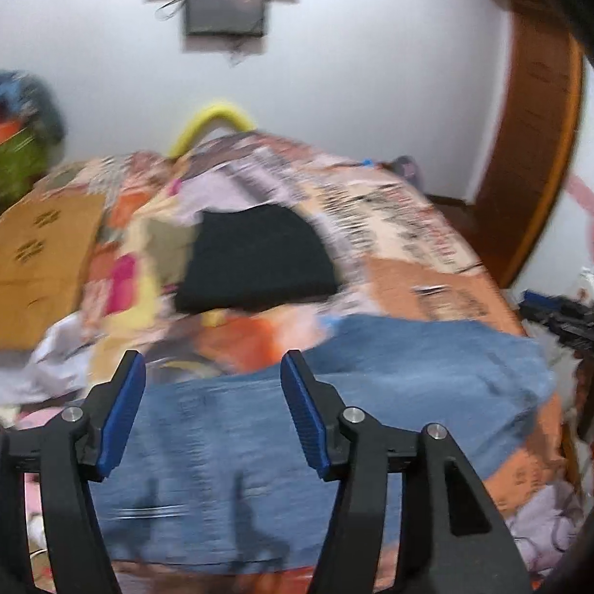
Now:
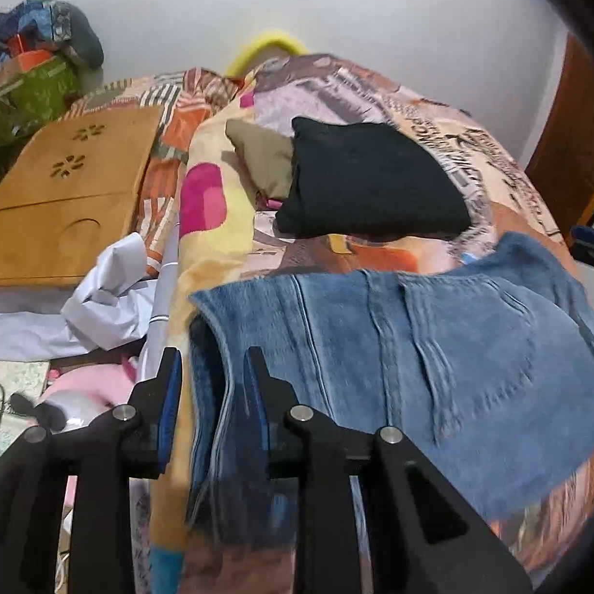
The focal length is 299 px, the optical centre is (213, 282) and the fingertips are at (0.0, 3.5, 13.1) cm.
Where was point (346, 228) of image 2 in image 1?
[224, 305]
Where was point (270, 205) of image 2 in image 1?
[169, 289]
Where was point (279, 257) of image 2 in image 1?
[164, 332]
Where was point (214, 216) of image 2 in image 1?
[126, 300]
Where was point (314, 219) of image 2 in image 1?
[196, 301]
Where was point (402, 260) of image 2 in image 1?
[262, 328]
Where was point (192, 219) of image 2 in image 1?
[112, 302]
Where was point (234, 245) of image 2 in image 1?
[136, 322]
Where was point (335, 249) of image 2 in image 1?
[205, 324]
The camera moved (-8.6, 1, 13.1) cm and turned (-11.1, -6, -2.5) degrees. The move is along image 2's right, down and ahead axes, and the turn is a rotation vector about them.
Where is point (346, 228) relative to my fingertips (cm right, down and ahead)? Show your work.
Match in image 1: (224, 305)
Lens distortion: too large to triangulate
Depth by eye: about 29.3 cm
Right of the camera: about 14.2 cm
Down from the camera: about -5.7 cm
Offset = (right, down, depth) - fingertips = (14.2, -5.7, 29.3) - (0.0, 3.5, 13.1) = (14.2, -9.2, 16.2) cm
Would closing now pinch that exact spot? no
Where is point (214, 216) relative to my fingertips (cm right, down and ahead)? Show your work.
Match in image 1: (126, 300)
Lens distortion: small
Corrected for the turn = (126, 300) rotated by (11.1, 6, 2.5) degrees = (159, 239)
Disparity in x = 159 - 214 = -55 px
Pixels from centre = 159 - 213 = -54 px
Depth = (focal length * move right - pixels from centre * move ahead) / disparity = (299 * (-8.6) - (-54) * 13.1) / (-55) = (-2571.4 - (-707.4)) / (-55) = -1864 / (-55) = 33.9 cm
Right of the camera = (x - centre x) * depth / focal length = (214 - 213) * 33.9 / 299 = 0.1 cm
Down from the camera = (y - centre y) * depth / focal length = (216 - 282) * 33.9 / 299 = -7.5 cm
Offset = (right, down, depth) - fingertips = (0.1, -7.5, 33.9) - (0.0, 3.5, 13.1) = (0.1, -11.0, 20.8) cm
Would closing now pinch that exact spot? no
